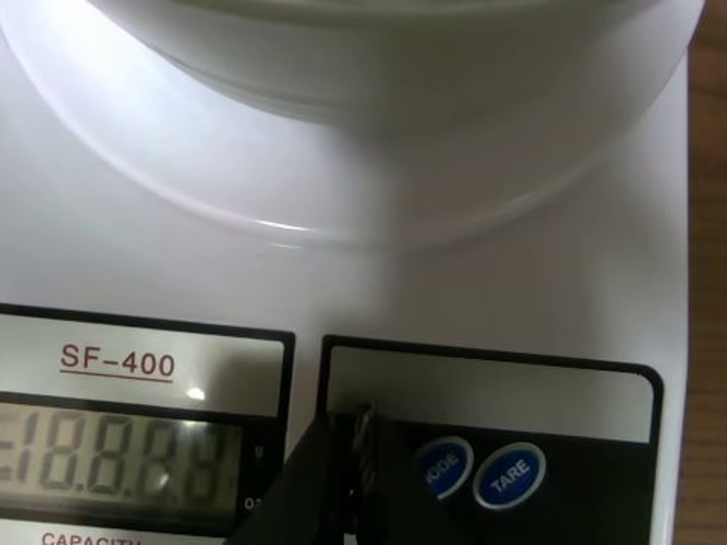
The camera sees the LCD at (108, 460) at a depth of 94 millimeters.
The z-distance from the camera to the spot at pixel (302, 305) is 97 millimeters.
The LCD at (108, 460) and the spot at pixel (114, 436) sit about 5 millimeters from each other.
